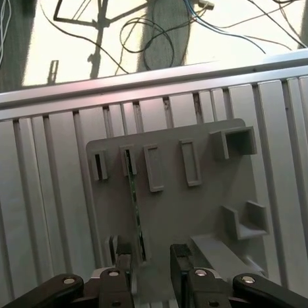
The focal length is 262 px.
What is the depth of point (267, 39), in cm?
118.8
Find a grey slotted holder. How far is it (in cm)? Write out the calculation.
Pixel: (201, 209)
Edges: (98, 225), (257, 201)
Span in the image = sqrt((257 - 98)^2 + (225 - 201)^2) = 161 px
Real span: about 20.6 cm
Depth = focal length * real span / span in the image = 262 * 20.6 / 161 = 33.5 cm
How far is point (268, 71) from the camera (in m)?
0.34
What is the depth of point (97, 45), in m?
1.18
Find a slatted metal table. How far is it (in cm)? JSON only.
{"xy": [10, 190], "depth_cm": 34.0}
